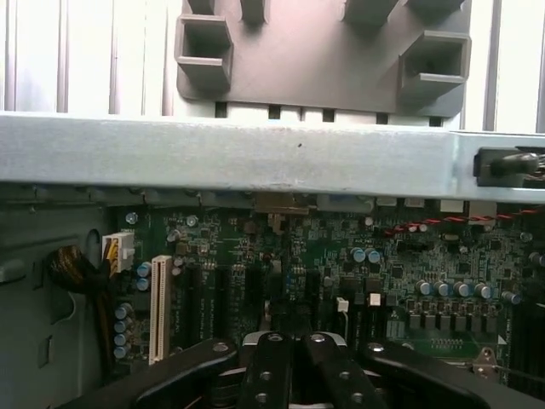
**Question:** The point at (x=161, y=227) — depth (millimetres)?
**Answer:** Depth: 231 millimetres.

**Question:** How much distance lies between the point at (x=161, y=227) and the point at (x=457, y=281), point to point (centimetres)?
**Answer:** ~20.7 centimetres

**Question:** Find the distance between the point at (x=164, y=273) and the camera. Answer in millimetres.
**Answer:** Roughly 218 millimetres.

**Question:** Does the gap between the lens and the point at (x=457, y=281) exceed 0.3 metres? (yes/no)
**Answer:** no

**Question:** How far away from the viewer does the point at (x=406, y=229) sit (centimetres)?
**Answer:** Depth: 22.2 centimetres.

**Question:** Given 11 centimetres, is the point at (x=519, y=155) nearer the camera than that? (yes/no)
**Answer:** yes

